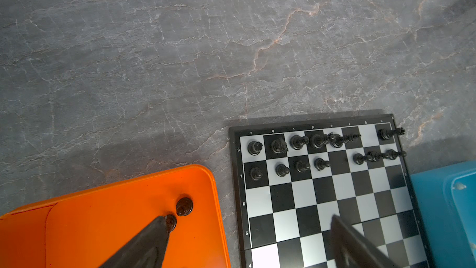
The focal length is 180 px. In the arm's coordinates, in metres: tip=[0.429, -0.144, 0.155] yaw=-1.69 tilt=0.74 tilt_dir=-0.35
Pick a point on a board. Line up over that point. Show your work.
Board: pixel (286, 207)
Going straight down, the gripper lands at: (225, 194)
Offset right in the image ≈ 0.080 m
Offset up in the image ≈ -0.017 m
Image right, in the arm's axes = (cos(yaw), sin(yaw)) = (cos(-1.69), sin(-1.69)) = (-0.119, -0.993)
Image up, in the arm's axes = (-sin(yaw), cos(yaw)) = (0.993, -0.119)
Move = offset right × image right + offset up × image up = 0.080 × (-0.119, -0.993) + (-0.017) × (0.993, -0.119) = (-0.026, -0.077) m
Target = tip + move = (0.429, -0.144) + (-0.026, -0.077) = (0.403, -0.221) m
Length of the move = √((-0.026)² + (-0.077)²) = 0.081 m
Lined up to begin with (within 0.02 m)? 0.081 ≥ 0.02, so no
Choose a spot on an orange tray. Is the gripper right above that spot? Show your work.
Orange tray: pixel (61, 235)
Going straight down, the gripper lands at: (225, 194)
Offset right in the image ≈ -0.176 m
Offset up in the image ≈ -0.035 m
Image right, in the arm's axes = (cos(yaw), sin(yaw)) = (cos(-1.69), sin(-1.69)) = (-0.119, -0.993)
Image up, in the arm's axes = (-sin(yaw), cos(yaw)) = (0.993, -0.119)
Move = offset right × image right + offset up × image up = -0.176 × (-0.119, -0.993) + (-0.035) × (0.993, -0.119) = (-0.014, 0.179) m
Target = tip + move = (0.429, -0.144) + (-0.014, 0.179) = (0.415, 0.035) m
Length of the move = √((-0.014)² + 0.179²) = 0.180 m
Lined up (within 0.02 m)? 0.180 ≥ 0.02, so no
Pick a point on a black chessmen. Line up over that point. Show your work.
Black chessmen: pixel (386, 133)
Going straight down, the gripper lands at: (225, 194)
Offset right in the image ≈ 0.250 m
Offset up in the image ≈ 0.080 m
Image right, in the arm's axes = (cos(yaw), sin(yaw)) = (cos(-1.69), sin(-1.69)) = (-0.119, -0.993)
Image up, in the arm's axes = (-sin(yaw), cos(yaw)) = (0.993, -0.119)
Move = offset right × image right + offset up × image up = 0.250 × (-0.119, -0.993) + 0.080 × (0.993, -0.119) = (0.050, -0.258) m
Target = tip + move = (0.429, -0.144) + (0.050, -0.258) = (0.479, -0.402) m
Length of the move = √(0.050² + (-0.258)²) = 0.263 m
Lined up to begin with (within 0.02 m)? 0.263 ≥ 0.02, so no
